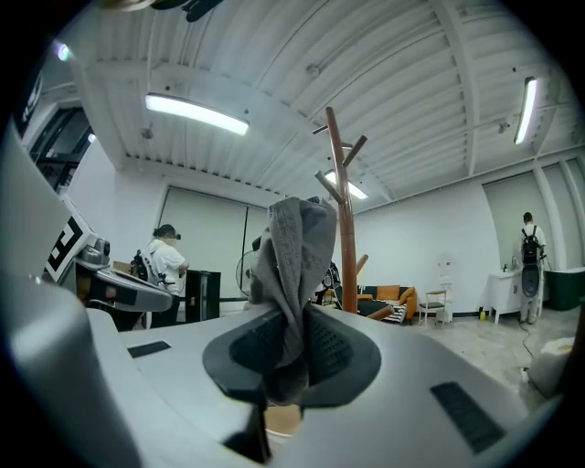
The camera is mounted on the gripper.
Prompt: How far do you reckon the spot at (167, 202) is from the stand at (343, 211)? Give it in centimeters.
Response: Straight line: 444.6 cm.

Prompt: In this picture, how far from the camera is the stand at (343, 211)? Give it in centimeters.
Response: Looks like 34.6 cm.

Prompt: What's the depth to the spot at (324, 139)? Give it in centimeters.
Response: About 212.6 cm from the camera.

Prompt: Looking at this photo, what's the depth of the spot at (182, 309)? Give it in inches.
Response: It's about 91.3 in away.

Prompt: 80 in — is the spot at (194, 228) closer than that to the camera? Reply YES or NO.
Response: NO

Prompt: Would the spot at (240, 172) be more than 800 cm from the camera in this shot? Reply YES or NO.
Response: NO

